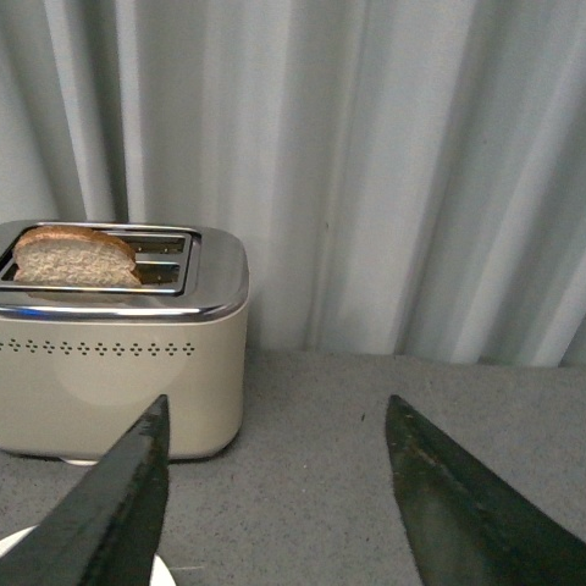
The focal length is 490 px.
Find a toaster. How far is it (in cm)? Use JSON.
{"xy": [100, 355], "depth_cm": 37.6}
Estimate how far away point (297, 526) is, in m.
0.41
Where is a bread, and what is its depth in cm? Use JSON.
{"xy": [73, 258], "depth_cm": 36.9}
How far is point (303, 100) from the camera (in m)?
0.48
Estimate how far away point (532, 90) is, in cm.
45.5
